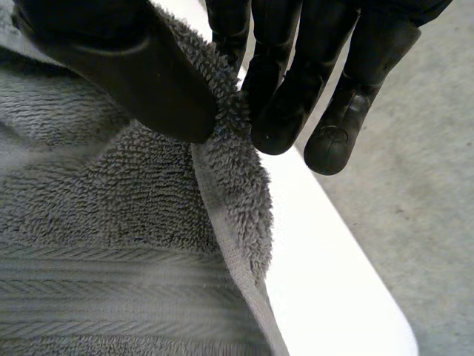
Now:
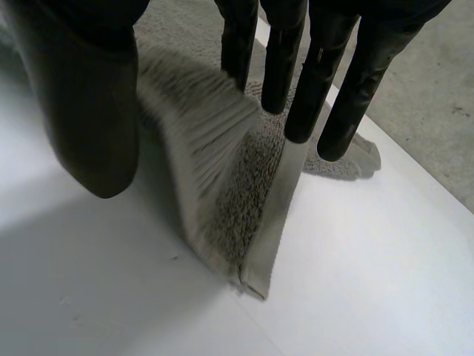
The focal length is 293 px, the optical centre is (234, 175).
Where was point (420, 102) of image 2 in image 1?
[371, 196]
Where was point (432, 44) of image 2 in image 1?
[389, 151]
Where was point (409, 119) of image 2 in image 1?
[360, 207]
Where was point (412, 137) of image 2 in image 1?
[360, 223]
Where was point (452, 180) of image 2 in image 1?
[385, 269]
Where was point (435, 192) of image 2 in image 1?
[364, 282]
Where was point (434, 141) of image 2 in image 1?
[376, 232]
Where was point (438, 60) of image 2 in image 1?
[392, 166]
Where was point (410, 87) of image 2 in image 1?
[366, 181]
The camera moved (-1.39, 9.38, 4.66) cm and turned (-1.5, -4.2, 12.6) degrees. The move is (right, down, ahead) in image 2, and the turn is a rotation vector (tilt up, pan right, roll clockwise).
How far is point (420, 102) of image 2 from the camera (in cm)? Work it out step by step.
Match in image 1: (371, 196)
Lens distortion: small
With the camera's turn undone = (371, 196) rotated by (1.5, 4.2, -12.6) degrees = (398, 155)
Disparity in y = 155 - 102 = 53 px
Pixels from centre = 155 - 175 = -20 px
Depth = (focal length × move down - pixels from centre × move ahead) / disparity = (293 × 9.38 - (-20) × 4.66) / 53 = (2748.34 - (-93.2)) / 53 = 2841.54 / 53 = 53.6 cm
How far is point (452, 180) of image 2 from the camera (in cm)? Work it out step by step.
Match in image 1: (385, 269)
Lens distortion: small
With the camera's turn undone = (385, 269) rotated by (1.5, 4.2, -12.6) degrees = (429, 226)
Disparity in y = 226 - 180 = 46 px
Pixels from centre = 226 - 175 = 51 px
Depth = (focal length × move down - pixels from centre × move ahead) / disparity = (293 × 9.38 - 51 × 4.66) / 46 = (2748.34 - 237.66) / 46 = 2510.68 / 46 = 54.6 cm
